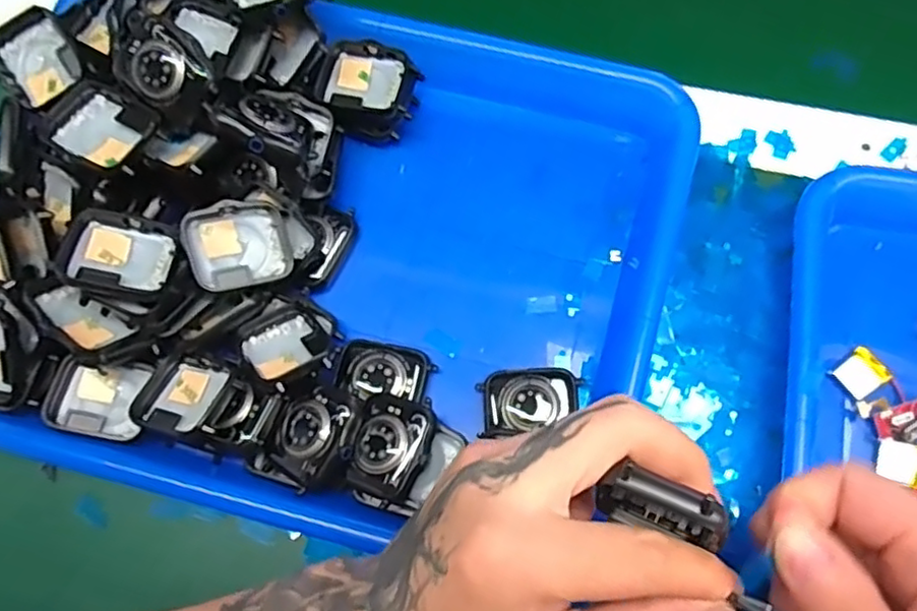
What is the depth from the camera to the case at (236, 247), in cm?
29.2
